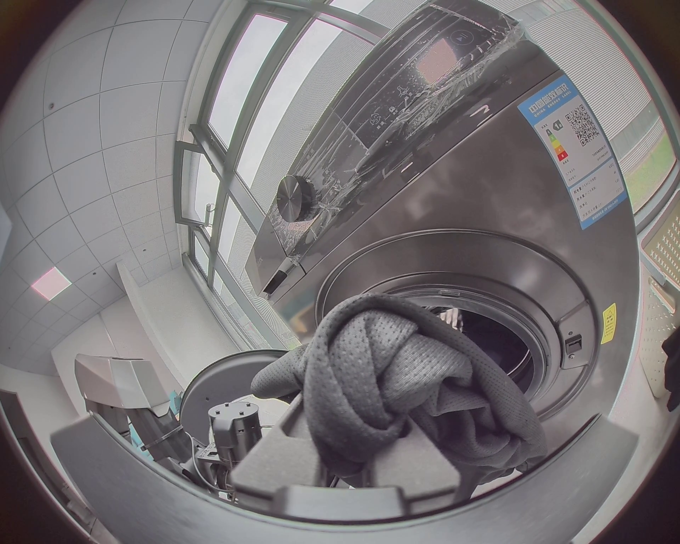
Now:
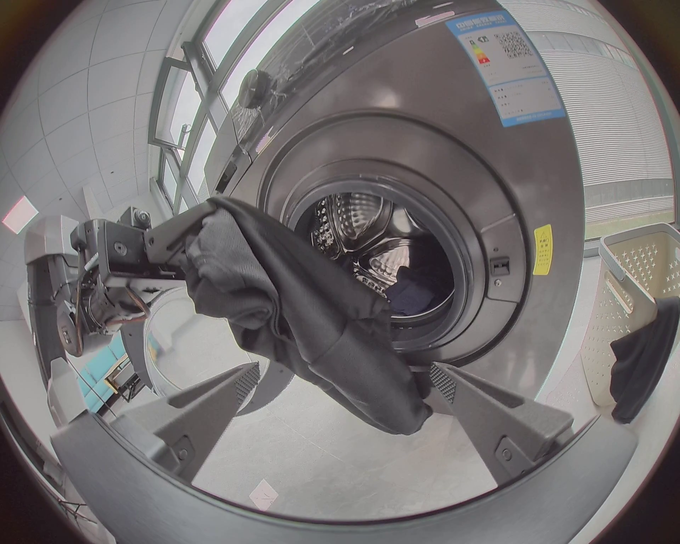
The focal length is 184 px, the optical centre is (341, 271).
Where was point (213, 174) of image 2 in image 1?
[259, 277]
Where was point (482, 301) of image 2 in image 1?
[558, 372]
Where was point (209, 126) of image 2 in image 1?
[231, 204]
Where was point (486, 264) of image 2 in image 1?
[561, 345]
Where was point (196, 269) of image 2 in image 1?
moved
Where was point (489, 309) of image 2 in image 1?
[564, 376]
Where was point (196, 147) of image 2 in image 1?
[222, 223]
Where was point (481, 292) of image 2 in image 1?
[557, 366]
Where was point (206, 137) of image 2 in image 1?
[230, 214]
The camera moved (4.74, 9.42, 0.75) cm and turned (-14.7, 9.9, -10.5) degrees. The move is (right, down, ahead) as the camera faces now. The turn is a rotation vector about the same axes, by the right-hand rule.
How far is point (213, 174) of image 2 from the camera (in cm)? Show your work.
In image 1: (259, 277)
Lens distortion: too large to triangulate
Depth by eye ≈ 31.5 cm
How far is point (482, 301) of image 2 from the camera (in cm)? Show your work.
In image 1: (558, 372)
Lens distortion: too large to triangulate
Depth by eye ≈ 19.3 cm
